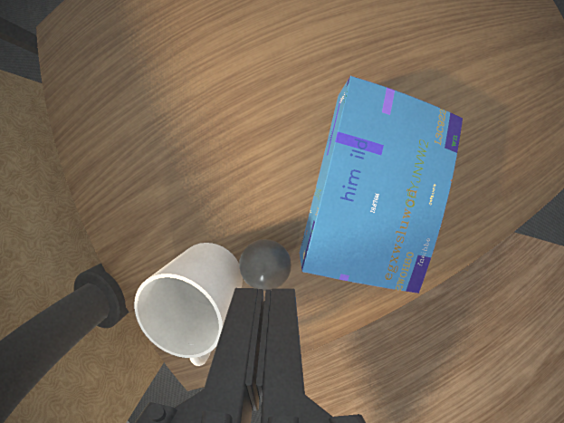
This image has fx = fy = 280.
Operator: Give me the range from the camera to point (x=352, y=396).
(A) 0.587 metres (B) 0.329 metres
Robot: (A)
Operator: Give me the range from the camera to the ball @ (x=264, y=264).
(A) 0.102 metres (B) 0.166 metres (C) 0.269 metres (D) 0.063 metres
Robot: (C)
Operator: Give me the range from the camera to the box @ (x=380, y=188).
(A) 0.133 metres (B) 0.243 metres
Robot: (B)
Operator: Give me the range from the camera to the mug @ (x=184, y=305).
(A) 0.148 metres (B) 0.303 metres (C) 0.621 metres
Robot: (B)
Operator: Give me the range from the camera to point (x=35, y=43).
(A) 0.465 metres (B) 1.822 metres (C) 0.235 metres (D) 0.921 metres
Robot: (D)
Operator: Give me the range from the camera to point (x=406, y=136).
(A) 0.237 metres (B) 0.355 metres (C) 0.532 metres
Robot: (A)
